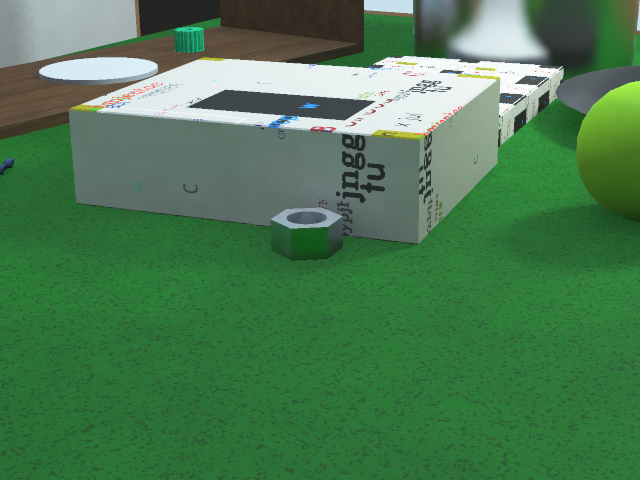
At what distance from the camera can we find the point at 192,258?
0.604m

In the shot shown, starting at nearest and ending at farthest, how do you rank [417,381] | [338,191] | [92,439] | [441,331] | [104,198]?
1. [92,439]
2. [417,381]
3. [441,331]
4. [338,191]
5. [104,198]

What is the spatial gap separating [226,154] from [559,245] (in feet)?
0.600

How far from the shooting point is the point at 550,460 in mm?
409

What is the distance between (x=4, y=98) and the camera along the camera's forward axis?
0.924m

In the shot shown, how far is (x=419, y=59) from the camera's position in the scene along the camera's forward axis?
0.987m

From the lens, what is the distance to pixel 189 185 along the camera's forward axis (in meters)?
0.660

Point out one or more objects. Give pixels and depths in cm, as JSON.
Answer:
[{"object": "gear", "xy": [189, 39], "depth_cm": 109.6}, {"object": "box", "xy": [290, 144], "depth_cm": 62.8}]

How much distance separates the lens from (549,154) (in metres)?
0.782

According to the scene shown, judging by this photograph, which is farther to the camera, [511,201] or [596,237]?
[511,201]

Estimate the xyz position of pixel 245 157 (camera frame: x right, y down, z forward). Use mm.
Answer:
(-40, -44, 641)

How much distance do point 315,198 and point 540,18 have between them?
15.96 inches

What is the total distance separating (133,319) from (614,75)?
1.758ft

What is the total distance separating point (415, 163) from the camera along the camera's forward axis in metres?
0.605

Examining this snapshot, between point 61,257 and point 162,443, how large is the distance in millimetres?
209

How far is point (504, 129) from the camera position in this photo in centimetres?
81.0

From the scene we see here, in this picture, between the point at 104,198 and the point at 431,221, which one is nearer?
the point at 431,221

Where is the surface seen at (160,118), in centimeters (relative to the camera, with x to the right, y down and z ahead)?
(-8.7, -6.6, 65.3)
